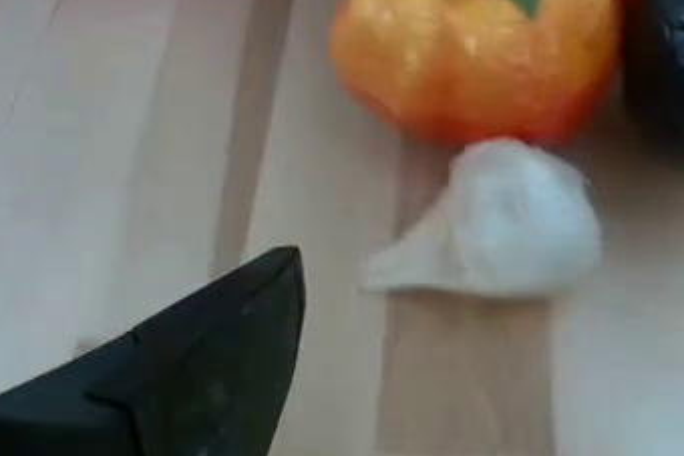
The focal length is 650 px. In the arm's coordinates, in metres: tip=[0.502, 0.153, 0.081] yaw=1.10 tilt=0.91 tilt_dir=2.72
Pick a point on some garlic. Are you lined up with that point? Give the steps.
Garlic: pixel (491, 221)
Going straight down, the gripper lands at: (495, 385)
Offset right in the image ~ -0.001 m
Offset up in the image ~ 0.030 m
Image right, in the arm's axes = (cos(yaw), sin(yaw)) = (cos(1.10), sin(1.10)) = (0.454, 0.891)
Image up, in the arm's axes = (-sin(yaw), cos(yaw)) = (-0.891, 0.454)
Move = offset right * image right + offset up * image up = -0.001 * (0.454, 0.891) + 0.030 * (-0.891, 0.454) = (-0.027, 0.013) m
Goal = tip + move = (0.502, 0.153) + (-0.027, 0.013) = (0.475, 0.166) m
Length of the move = sqrt((-0.027)**2 + 0.013**2) = 0.030 m
Lined up (within 0.02 m)? 0.030 >= 0.02, so no
